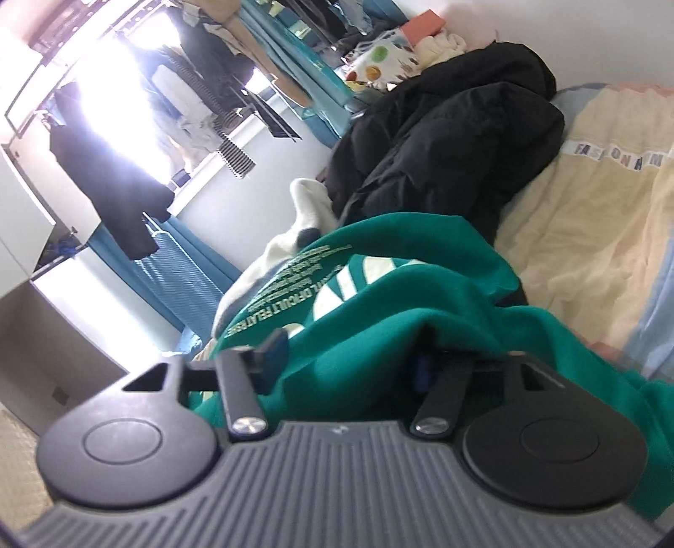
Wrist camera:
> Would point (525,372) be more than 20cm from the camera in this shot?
no
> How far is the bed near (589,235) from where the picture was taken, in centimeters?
23.0cm or so.
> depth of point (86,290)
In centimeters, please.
It's 130.0cm away.
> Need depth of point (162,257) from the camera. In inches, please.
Roughly 53.4in from the viewpoint.
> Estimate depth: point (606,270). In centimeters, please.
The depth is 19.3cm.
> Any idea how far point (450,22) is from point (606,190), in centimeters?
I get 159.3cm.
